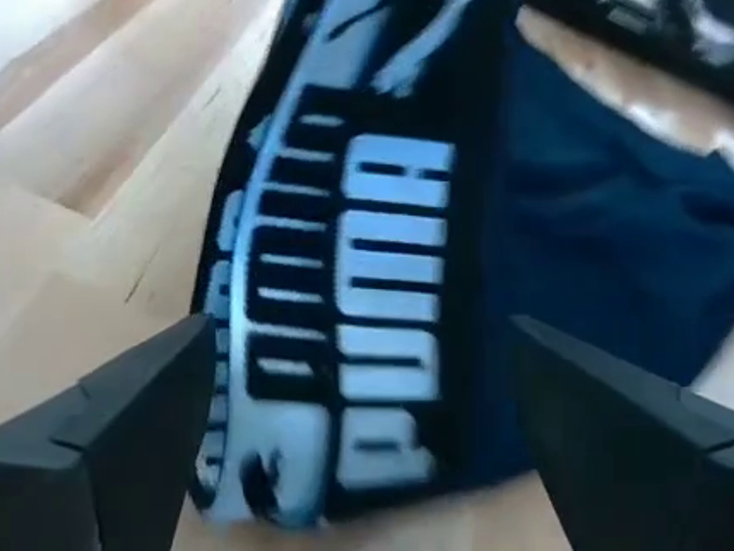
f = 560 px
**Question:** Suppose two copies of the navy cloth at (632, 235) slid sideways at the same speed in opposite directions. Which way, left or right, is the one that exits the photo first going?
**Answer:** right

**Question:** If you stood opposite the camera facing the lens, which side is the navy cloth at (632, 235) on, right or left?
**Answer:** left

